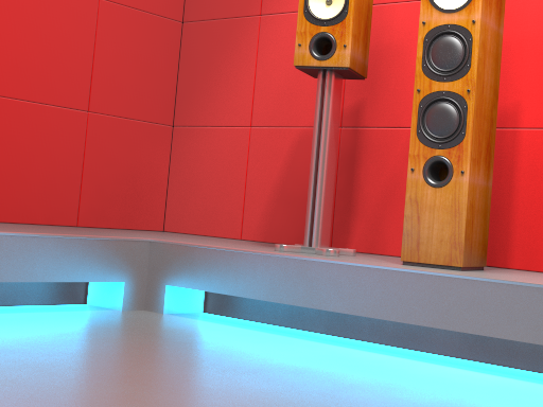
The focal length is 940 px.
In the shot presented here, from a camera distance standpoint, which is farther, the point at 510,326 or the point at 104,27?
the point at 104,27

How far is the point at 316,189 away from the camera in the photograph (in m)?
3.24

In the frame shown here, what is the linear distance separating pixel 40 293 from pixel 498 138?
1.69 meters

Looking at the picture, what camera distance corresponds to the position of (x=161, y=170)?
444cm

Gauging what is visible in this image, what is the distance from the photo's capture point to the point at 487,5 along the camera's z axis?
9.43ft

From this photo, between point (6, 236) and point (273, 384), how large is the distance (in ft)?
3.91

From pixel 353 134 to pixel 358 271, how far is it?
1.13 meters

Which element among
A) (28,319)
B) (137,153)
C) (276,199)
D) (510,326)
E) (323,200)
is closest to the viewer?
(510,326)

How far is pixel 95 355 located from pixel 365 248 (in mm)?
1624

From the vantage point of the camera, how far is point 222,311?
11.1 feet

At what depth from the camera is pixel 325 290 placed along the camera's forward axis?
283cm

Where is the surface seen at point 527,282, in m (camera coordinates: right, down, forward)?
(0.66, 0.20, 2.40)

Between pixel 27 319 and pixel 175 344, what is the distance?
552 millimetres

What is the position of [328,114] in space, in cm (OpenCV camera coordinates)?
(20, -31, 325)

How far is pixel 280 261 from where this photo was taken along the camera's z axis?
2953mm

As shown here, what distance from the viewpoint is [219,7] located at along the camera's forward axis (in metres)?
4.33

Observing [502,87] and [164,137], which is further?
[164,137]

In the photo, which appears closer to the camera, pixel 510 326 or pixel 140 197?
pixel 510 326

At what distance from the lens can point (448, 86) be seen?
9.43 feet

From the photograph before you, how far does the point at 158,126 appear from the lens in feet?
14.5

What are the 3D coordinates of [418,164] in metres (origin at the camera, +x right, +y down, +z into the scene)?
(0.46, -0.12, 2.91)

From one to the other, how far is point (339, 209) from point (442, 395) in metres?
1.74

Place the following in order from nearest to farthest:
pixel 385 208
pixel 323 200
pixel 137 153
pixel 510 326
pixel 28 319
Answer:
pixel 510 326
pixel 28 319
pixel 323 200
pixel 385 208
pixel 137 153
